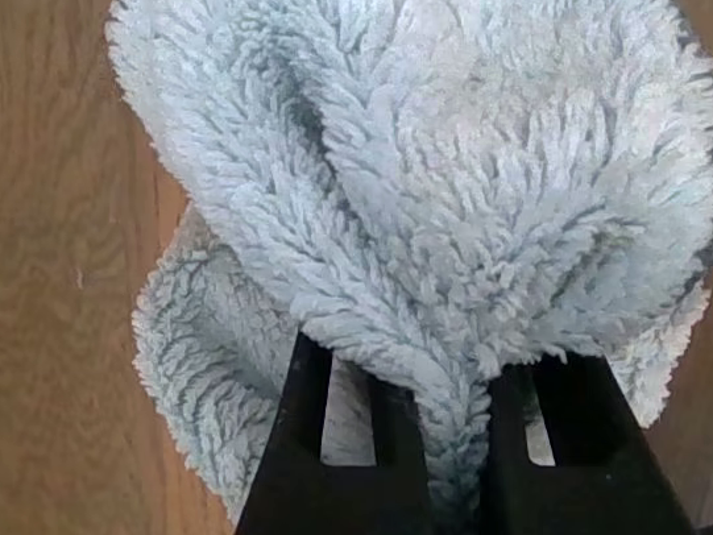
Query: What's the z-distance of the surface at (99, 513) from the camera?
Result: 596 mm
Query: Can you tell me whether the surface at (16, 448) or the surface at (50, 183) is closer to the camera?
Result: The surface at (50, 183)
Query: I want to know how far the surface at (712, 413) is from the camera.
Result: 559 mm
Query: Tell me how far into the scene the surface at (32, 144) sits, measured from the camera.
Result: 480 mm
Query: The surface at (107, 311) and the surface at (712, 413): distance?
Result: 389 mm
